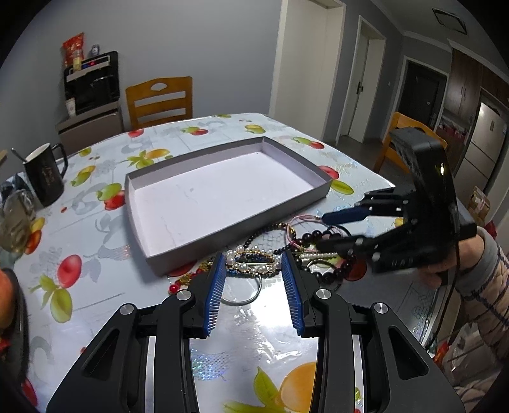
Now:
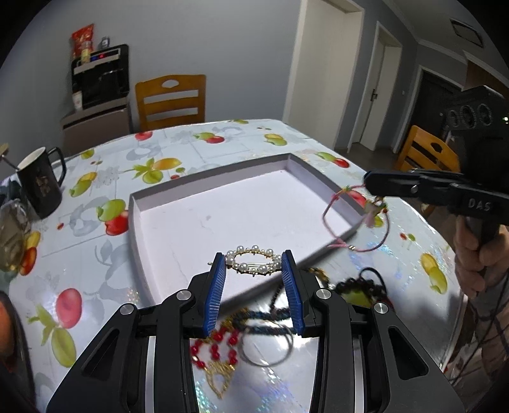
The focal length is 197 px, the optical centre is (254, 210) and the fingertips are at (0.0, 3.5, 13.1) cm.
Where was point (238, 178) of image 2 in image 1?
[218, 159]
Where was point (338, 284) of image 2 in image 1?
[304, 235]
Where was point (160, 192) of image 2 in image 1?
[151, 172]
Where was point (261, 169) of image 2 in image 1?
[238, 151]
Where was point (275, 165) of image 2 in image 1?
[251, 147]
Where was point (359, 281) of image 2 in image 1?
[325, 233]
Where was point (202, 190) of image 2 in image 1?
[187, 169]
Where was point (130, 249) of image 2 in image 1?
[126, 218]
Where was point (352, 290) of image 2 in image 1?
[318, 242]
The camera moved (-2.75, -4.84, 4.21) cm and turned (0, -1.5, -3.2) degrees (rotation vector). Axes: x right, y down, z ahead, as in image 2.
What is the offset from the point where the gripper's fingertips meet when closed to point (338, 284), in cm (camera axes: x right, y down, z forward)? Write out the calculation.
In image 1: (304, 235)
Lens distortion: too large to triangulate
Depth ≈ 19.6 cm
Right of the camera ≈ 9.5 cm
Down from the camera ≈ 8.4 cm
From the fingertips = (right, down, depth) - fingertips = (9.5, 8.4, 19.6) - (0.0, 3.5, 13.1) = (9.5, 4.9, 6.5) cm
Would closing now pinch that exact spot? no
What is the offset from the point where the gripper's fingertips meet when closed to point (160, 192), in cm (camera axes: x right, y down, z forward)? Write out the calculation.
In image 1: (151, 172)
Lens distortion: too large to triangulate
Depth ≈ 26.1 cm
Right of the camera ≈ -13.7 cm
Down from the camera ≈ -2.6 cm
From the fingertips = (right, down, depth) - fingertips = (-13.7, -2.6, 26.1) - (0.0, 3.5, 13.1) = (-13.7, -6.1, 13.0) cm
Would closing now pinch that exact spot? no
